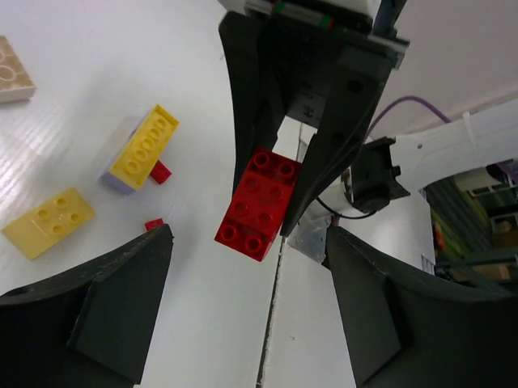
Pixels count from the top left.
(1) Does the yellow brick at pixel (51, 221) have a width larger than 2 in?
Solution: no
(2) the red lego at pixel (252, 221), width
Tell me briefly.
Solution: 1.3 in wide.
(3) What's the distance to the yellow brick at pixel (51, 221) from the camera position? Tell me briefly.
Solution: Roughly 9.8 in from the viewpoint.
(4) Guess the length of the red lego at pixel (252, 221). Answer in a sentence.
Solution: It comes to about 2.4 in.
